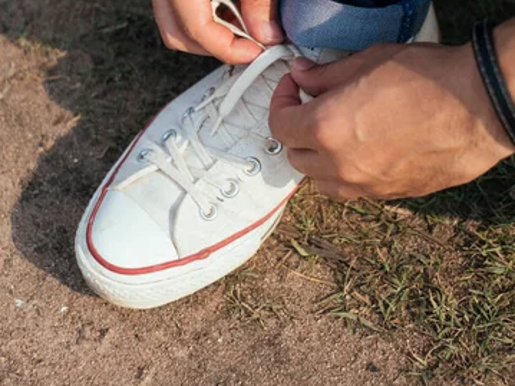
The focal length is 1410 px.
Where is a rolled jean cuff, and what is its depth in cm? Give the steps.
Location: (352, 19)
Edge pixels: (281, 22), (426, 13)
Span in pixels = sqrt((426 - 281)^2 + (22 - 13)^2) = 145 px
True span ≈ 8.6 cm
Depth = focal length * true span / span in pixels = 1410 * 8.6 / 145 = 83.6 cm
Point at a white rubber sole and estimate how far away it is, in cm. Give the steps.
Location: (192, 270)
Edge pixels: (109, 302), (439, 38)
Span in pixels = sqrt((439 - 109)^2 + (302 - 38)^2) = 423 px
True span ≈ 24.9 cm
Depth = focal length * true span / span in pixels = 1410 * 24.9 / 423 = 83.0 cm
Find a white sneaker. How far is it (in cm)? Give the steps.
Location: (194, 185)
Edge pixels: (105, 297), (432, 10)
Span in pixels = sqrt((432 - 105)^2 + (297 - 10)^2) = 435 px
True span ≈ 26.4 cm
Depth = focal length * true span / span in pixels = 1410 * 26.4 / 435 = 85.6 cm
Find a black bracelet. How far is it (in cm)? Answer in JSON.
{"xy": [499, 89], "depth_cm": 70.9}
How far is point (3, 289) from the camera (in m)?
0.852
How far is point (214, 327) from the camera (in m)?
0.843
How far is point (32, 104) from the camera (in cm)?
95.0
